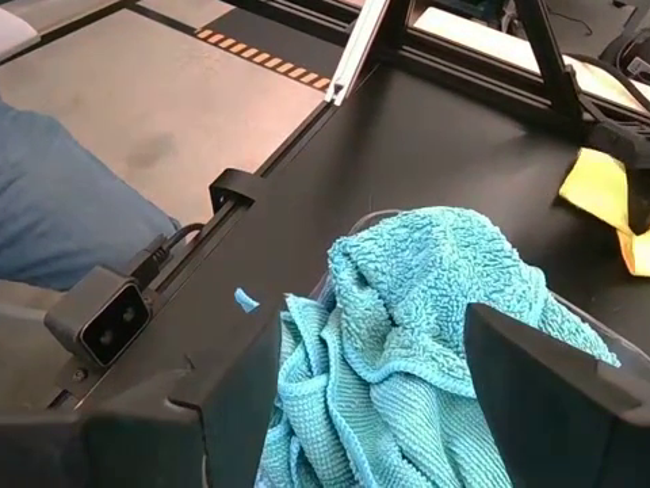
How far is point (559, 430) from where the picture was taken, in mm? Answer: 69 millimeters
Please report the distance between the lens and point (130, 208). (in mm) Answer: 692 millimeters
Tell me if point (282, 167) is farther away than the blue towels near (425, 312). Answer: yes
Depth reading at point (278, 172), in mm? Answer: 394 millimeters
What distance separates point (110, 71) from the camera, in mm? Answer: 1760 millimeters
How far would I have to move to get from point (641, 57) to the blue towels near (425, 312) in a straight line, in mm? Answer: 1648 millimeters
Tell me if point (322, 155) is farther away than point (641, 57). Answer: no
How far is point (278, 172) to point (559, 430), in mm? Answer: 347 millimeters
